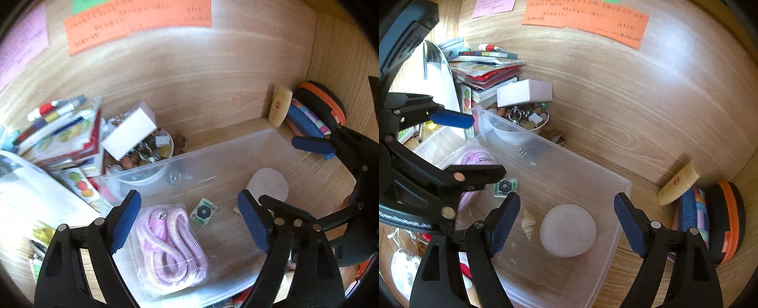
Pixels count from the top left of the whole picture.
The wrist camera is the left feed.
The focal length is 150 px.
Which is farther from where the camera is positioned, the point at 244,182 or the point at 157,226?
the point at 244,182

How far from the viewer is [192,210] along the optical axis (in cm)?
20.0

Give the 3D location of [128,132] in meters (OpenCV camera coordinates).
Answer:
(-0.074, -0.026, 0.165)

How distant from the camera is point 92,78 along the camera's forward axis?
0.154m

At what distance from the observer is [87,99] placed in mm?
172

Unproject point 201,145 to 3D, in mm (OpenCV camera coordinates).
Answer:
(25, -15, 289)

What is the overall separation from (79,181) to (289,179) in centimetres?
33.0

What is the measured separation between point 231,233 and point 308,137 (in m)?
0.158

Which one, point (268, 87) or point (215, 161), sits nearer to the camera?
point (215, 161)

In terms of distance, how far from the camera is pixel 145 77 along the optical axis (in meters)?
0.189

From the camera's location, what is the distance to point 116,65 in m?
0.159

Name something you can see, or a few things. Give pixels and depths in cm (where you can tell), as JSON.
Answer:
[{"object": "frosted white round container", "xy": [268, 185], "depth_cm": 18.6}, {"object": "white box", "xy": [129, 133], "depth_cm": 16.7}, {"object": "yellow bottle", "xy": [279, 106], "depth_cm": 27.5}, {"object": "clear plastic bin", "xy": [239, 151]}, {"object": "small green flower tile", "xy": [204, 211], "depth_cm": 18.3}, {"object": "orange-rimmed black case", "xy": [324, 101]}]

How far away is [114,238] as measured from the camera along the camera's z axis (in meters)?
0.065

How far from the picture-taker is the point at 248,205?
0.300ft

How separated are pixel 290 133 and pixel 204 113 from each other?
0.226m

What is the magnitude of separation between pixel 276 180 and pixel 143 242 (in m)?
0.204

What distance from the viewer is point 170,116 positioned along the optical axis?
0.837 feet

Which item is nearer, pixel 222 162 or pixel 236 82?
pixel 222 162
